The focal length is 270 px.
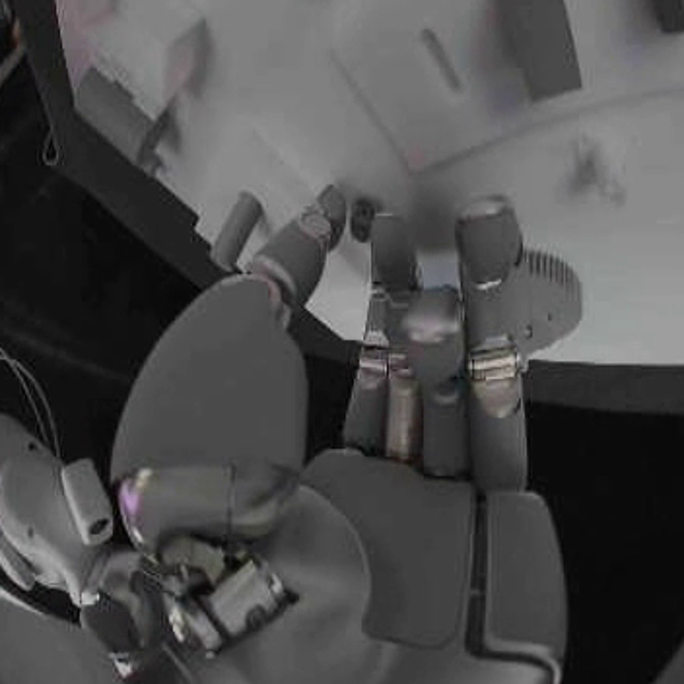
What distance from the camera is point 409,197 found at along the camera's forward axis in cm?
10.9

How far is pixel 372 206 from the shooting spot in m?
0.12

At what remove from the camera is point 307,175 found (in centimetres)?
12.2

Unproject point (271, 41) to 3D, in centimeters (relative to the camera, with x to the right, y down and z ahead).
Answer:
(-2.6, -8.8, 6.7)

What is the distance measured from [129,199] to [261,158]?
0.34m

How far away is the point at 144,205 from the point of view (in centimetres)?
27.8

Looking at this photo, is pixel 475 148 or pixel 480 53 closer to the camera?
pixel 480 53

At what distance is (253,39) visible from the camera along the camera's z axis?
0.07 meters

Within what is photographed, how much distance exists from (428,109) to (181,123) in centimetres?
14.8

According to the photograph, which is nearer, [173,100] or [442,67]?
[442,67]

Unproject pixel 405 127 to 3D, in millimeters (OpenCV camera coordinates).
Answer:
(23, -59, 76)

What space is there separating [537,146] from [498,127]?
0.057 feet

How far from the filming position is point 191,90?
3.78 inches

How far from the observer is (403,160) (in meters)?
0.09

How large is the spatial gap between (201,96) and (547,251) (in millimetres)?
183

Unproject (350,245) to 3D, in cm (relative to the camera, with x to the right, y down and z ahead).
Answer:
(0.6, -4.8, 15.9)

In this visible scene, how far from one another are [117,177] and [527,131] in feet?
1.37

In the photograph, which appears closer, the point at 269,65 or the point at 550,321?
the point at 269,65

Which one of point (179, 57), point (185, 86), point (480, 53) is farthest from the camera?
point (185, 86)

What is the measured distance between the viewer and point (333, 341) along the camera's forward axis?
16.06 inches

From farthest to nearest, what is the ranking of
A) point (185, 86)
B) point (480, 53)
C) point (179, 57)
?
point (185, 86) > point (179, 57) > point (480, 53)

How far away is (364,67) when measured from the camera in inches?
2.54

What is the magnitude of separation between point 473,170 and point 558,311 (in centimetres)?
7.0
